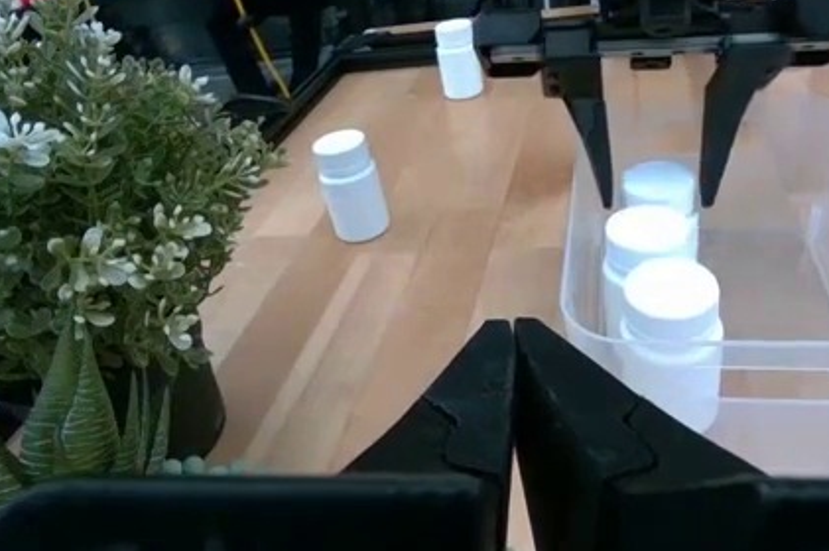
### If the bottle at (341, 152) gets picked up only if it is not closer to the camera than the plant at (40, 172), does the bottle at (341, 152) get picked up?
yes

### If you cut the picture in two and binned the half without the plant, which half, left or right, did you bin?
right

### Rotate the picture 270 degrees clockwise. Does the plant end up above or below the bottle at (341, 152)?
below

